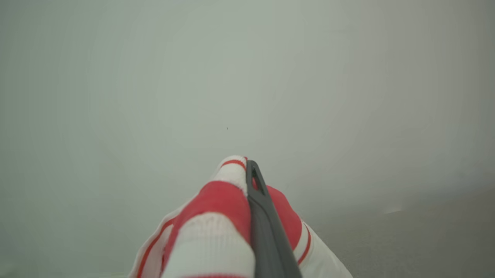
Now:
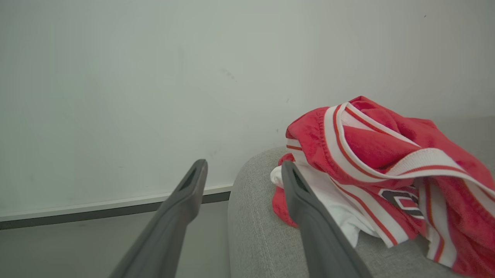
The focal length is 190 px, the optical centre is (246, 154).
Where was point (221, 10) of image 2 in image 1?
[247, 137]
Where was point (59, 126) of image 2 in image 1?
[140, 216]
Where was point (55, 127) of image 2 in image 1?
[137, 217]
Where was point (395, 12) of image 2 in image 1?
[376, 116]
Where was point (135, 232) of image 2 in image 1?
out of view
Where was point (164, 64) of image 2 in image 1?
[211, 172]
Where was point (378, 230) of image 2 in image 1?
out of view
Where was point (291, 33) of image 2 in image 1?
[296, 143]
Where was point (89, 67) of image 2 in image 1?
[164, 178]
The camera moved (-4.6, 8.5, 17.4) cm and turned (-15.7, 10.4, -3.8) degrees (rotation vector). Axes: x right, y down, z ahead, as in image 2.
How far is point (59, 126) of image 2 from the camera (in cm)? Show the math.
In image 1: (140, 216)
Lens distortion: too large to triangulate
Estimated depth ~ 46.5 cm
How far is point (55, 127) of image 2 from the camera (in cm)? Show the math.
In image 1: (137, 217)
Lens distortion: too large to triangulate
Estimated depth ~ 46.4 cm
